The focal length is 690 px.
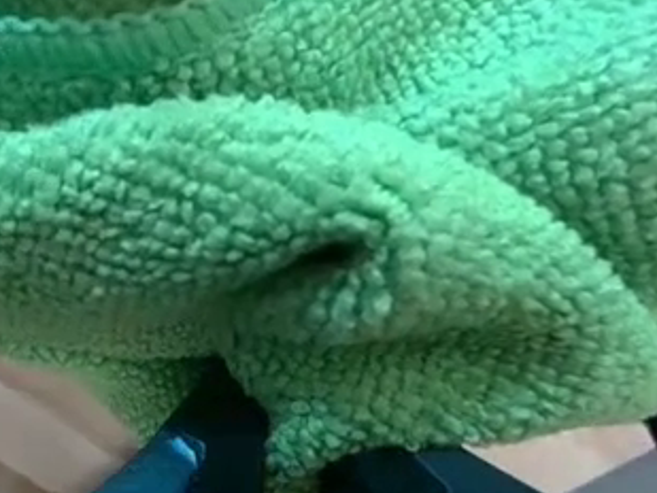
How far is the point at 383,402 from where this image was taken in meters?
0.08

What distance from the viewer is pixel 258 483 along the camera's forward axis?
62 mm

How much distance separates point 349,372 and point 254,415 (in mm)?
13

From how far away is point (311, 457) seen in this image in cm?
7.9

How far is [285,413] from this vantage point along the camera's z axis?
0.267 ft

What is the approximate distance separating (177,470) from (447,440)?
0.03 meters

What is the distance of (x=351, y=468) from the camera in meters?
0.07

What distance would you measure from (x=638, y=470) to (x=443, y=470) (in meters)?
0.37

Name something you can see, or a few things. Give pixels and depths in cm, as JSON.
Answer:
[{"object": "green towel", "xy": [292, 389], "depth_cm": 8.2}]

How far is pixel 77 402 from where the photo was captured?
1.052 ft

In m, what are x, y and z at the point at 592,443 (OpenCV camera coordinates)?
(0.134, 0.102, 0.380)

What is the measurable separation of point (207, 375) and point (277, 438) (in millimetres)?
14

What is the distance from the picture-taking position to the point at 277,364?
8.4 cm

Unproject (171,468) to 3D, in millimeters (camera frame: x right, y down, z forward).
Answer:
(-15, 21, 63)

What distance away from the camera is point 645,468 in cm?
39.3
